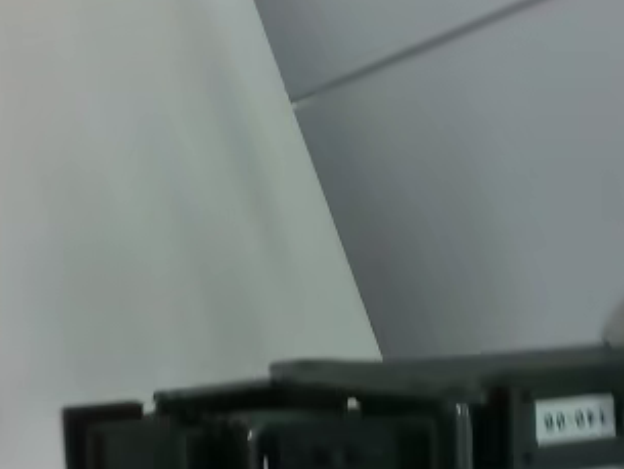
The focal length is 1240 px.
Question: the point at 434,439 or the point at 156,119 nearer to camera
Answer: the point at 434,439

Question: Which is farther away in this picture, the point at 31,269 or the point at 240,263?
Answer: the point at 240,263

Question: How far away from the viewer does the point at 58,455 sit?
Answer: roughly 36.8 centimetres

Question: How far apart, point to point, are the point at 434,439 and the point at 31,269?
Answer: roughly 18.1 centimetres

